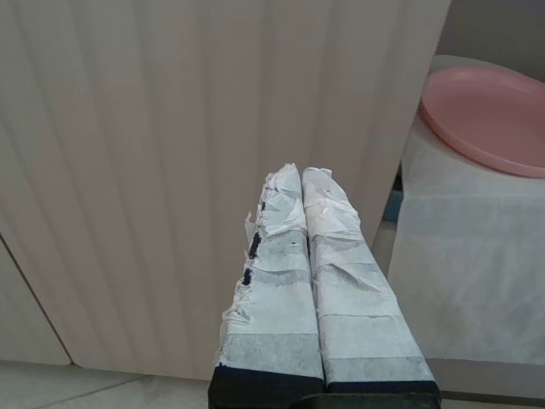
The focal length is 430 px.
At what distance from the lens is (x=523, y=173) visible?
1.397 ft

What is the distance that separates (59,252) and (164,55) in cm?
27.8

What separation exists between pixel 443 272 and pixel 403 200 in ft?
0.366

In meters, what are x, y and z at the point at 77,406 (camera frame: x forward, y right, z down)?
(0.711, -0.327, 0.338)

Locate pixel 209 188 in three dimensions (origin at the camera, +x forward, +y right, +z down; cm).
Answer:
(39.7, -5.8, -1.4)

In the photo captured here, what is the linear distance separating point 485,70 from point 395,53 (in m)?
0.329

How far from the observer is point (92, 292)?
1.714 feet

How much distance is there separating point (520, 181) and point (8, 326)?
2.175 ft

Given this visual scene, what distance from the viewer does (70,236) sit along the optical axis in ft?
1.492

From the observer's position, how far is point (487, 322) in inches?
21.39

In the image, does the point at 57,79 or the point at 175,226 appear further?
the point at 175,226

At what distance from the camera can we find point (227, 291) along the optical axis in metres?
0.508

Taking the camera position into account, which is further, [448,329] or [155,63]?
[448,329]

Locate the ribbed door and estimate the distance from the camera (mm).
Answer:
[139, 130], 357 mm

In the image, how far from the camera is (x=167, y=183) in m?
0.396

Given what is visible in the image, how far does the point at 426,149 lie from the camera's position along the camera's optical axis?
0.444m

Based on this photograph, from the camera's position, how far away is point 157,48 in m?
0.309

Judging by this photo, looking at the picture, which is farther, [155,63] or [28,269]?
[28,269]
